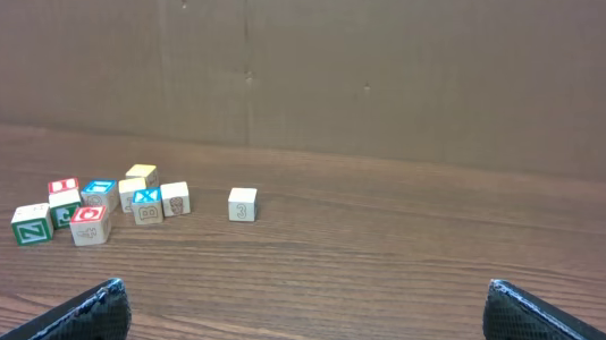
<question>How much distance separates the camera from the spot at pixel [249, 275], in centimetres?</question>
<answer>It's about 36.2 cm away.</answer>
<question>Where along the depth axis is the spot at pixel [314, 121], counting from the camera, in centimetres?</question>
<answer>Maybe 61.7 cm.</answer>
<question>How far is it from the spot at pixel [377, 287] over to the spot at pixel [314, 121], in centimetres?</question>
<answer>33.0 cm or so.</answer>
